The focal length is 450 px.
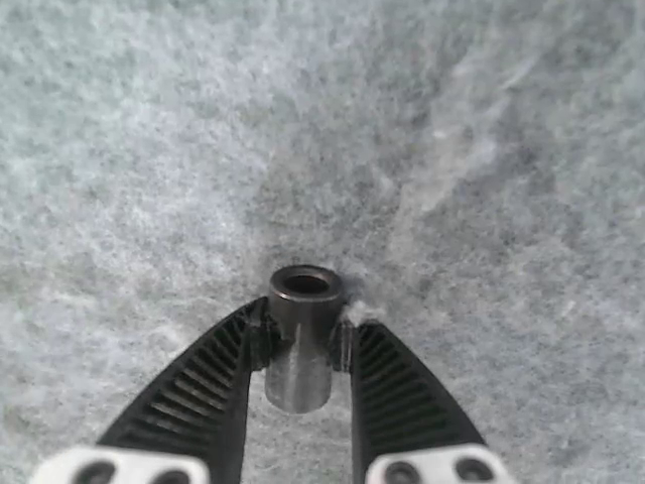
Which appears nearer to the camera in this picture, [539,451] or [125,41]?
[125,41]

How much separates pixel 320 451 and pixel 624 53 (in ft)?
0.437

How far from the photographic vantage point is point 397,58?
3.84 inches

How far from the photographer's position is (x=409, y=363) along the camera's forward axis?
0.099m

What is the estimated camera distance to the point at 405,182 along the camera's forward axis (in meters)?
0.108

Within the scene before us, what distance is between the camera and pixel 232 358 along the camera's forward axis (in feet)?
0.331

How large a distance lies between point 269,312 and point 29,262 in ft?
0.214

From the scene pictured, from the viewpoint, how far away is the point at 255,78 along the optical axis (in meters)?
0.100

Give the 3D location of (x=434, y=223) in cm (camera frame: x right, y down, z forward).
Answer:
(2.5, -0.5, 11.1)

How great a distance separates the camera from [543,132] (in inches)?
4.03

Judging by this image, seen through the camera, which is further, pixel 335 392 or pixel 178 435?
pixel 335 392

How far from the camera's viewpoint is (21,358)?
132 mm

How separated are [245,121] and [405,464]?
7.7 centimetres

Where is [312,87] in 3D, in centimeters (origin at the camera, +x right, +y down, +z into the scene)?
(-0.4, -3.4, 10.0)

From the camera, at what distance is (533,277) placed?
11.6cm

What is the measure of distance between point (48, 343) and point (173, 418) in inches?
2.71

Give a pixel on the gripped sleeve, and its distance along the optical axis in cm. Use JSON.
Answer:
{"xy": [300, 378], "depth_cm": 11.5}

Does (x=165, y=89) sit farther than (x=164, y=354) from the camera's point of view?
No
